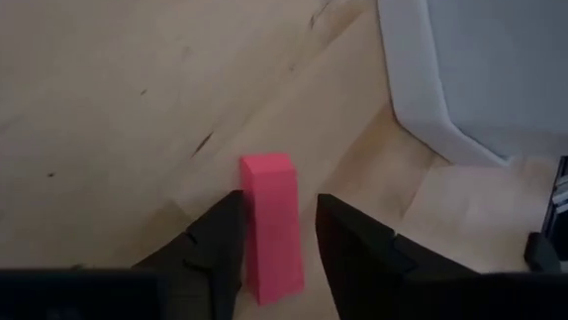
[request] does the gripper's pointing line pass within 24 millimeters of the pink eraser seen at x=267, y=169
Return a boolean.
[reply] true
